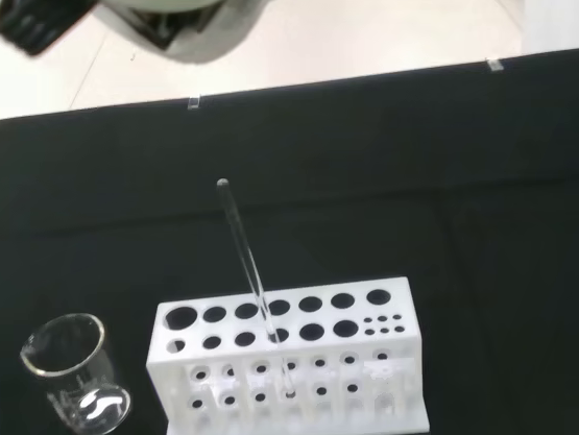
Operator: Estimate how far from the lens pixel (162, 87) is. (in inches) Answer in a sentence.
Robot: It's roughly 95.4 in from the lens.
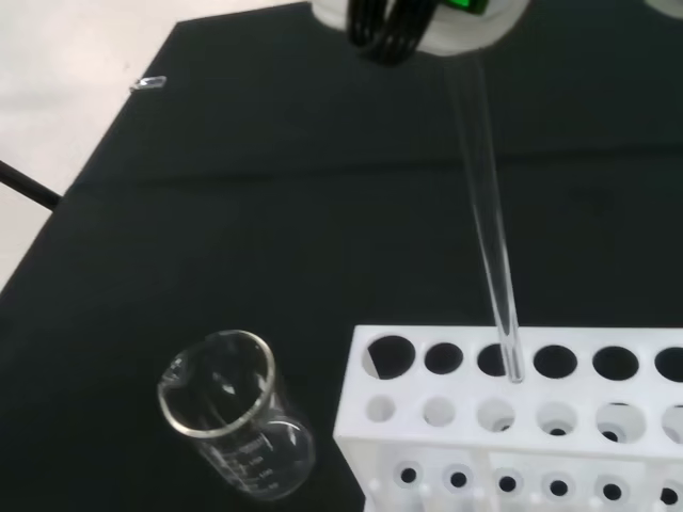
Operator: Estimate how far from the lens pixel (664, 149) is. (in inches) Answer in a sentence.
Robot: It's roughly 21.4 in from the lens.
